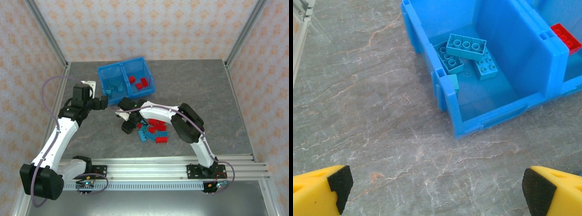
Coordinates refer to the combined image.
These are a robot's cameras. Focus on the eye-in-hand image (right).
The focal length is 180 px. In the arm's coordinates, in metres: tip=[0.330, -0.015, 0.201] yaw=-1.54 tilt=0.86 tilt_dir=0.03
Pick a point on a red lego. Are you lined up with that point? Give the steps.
Red lego: pixel (566, 38)
Where the gripper would land if lowered straight down: (439, 181)
Offset right in the picture ≈ 0.244 m
Offset up in the picture ≈ 0.246 m
Picture right, in the arm's axes = (cos(yaw), sin(yaw)) = (cos(-1.54), sin(-1.54)) = (0.031, -1.000)
Picture up, in the arm's axes = (-sin(yaw), cos(yaw)) = (1.000, 0.031)
Move = offset right × picture right + offset up × picture up = 0.244 × (0.031, -1.000) + 0.246 × (1.000, 0.031) = (0.254, -0.236) m
Target = tip + move = (0.330, -0.015) + (0.254, -0.236) = (0.584, -0.251) m
Length of the move = √(0.254² + (-0.236)²) = 0.347 m
Lined up (within 0.02 m)? 0.347 ≥ 0.02, so no
